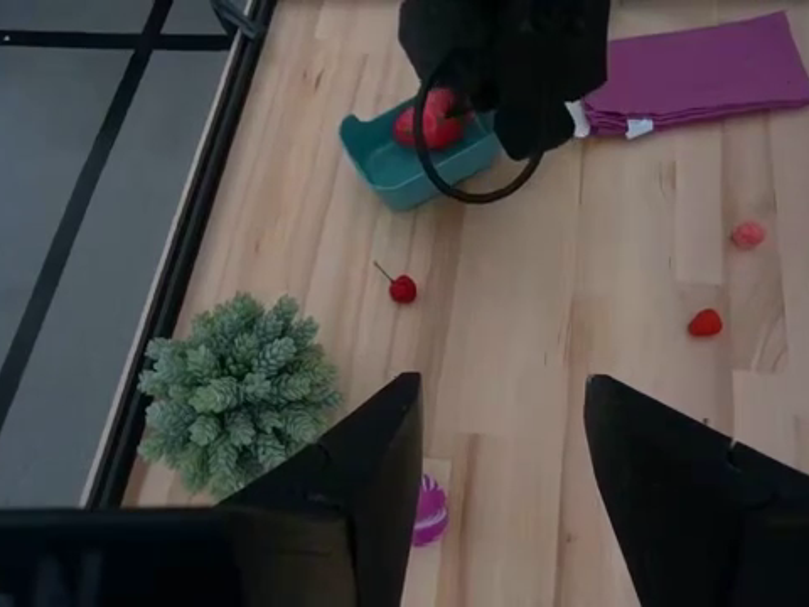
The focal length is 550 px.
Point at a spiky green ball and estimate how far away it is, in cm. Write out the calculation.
Position in the image: (238, 380)
Endpoints: (141, 446), (318, 345)
Span in the image = sqrt((318 - 141)^2 + (446 - 345)^2) = 204 px
Physical span ≈ 13.9 cm
Distance from the camera = focal length * physical span / span in the image = 550 * 13.9 / 204 = 37.5 cm
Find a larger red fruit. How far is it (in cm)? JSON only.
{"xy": [444, 128], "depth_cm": 51.9}
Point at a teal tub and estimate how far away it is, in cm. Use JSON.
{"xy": [385, 161], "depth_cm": 56.7}
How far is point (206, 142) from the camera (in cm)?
59.4
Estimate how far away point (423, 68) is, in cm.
35.6
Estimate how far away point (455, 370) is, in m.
0.490
